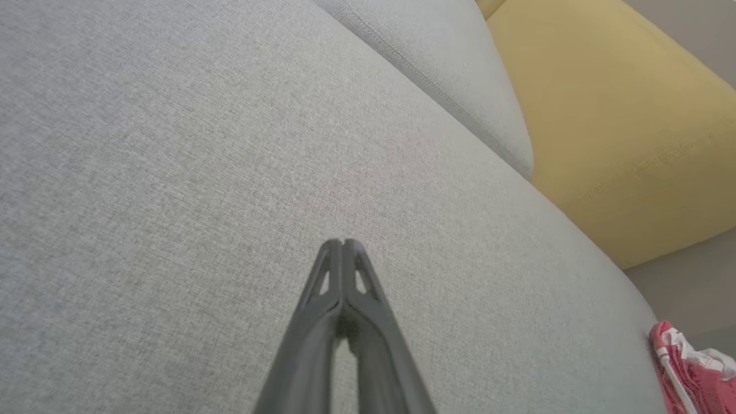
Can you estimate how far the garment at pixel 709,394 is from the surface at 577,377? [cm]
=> 26.2
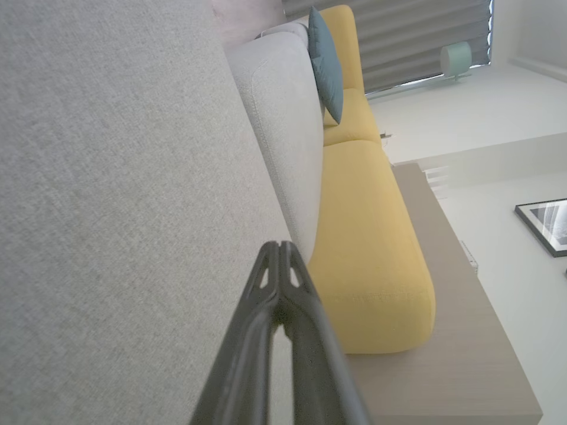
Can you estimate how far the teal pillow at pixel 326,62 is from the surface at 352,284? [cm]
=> 128.6
